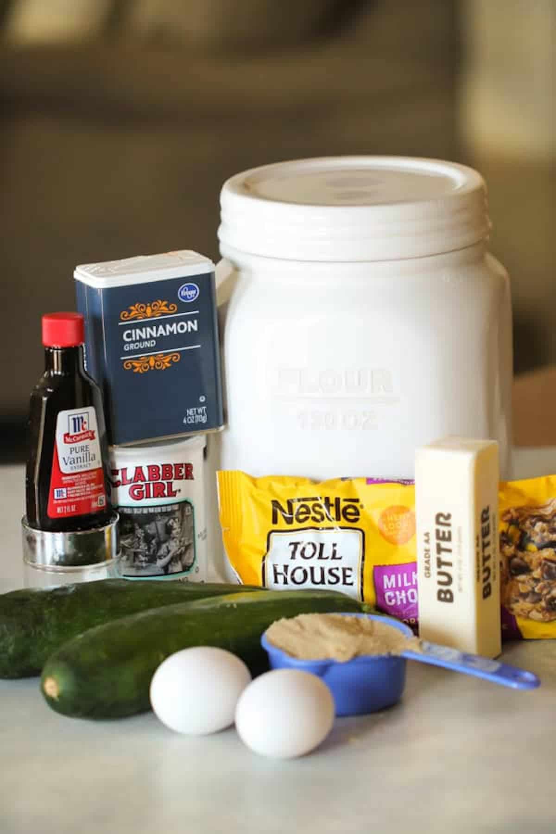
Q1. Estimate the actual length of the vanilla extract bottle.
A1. roughly 12.9 cm

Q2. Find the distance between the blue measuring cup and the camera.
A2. roughly 109.5 cm

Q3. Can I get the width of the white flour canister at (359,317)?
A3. roughly 19.2 cm

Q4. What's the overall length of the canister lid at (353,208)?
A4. roughly 16.1 cm

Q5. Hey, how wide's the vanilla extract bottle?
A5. roughly 4.5 cm

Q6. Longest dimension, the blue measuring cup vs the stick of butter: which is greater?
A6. the blue measuring cup

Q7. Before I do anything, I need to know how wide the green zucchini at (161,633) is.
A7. roughly 5.3 cm

